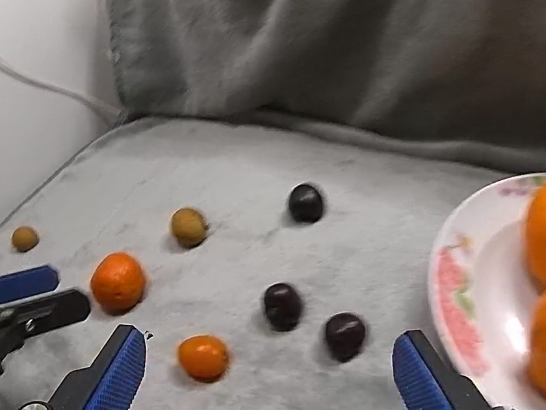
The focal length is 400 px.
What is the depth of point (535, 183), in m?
0.217
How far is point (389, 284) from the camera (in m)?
0.227
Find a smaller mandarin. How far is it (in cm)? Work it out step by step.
Location: (203, 356)
Endpoints: (177, 358), (229, 358)
Apparent span = 229 − 177 = 52 px
True span ≈ 2.8 cm
Distance = focal length × true span ÷ apparent span = 400 × 2.8 ÷ 52 = 21.5 cm
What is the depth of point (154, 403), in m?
0.200
